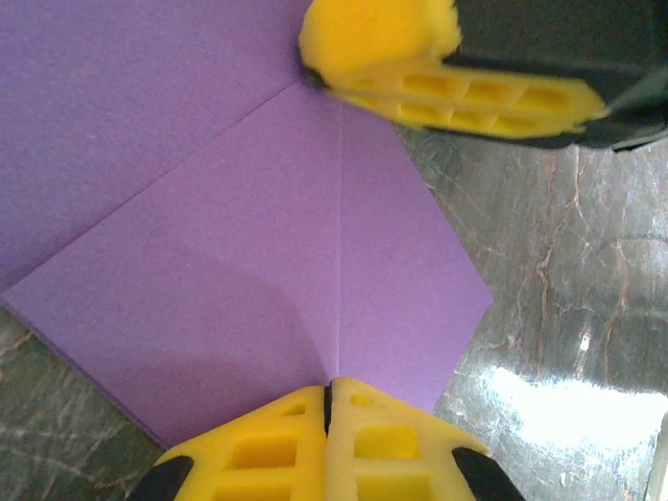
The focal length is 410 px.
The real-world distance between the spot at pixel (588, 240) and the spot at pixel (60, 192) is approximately 20.5 centimetres.
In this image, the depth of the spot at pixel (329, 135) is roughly 10.2 centimetres.
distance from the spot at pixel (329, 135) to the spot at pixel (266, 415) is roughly 6.6 centimetres
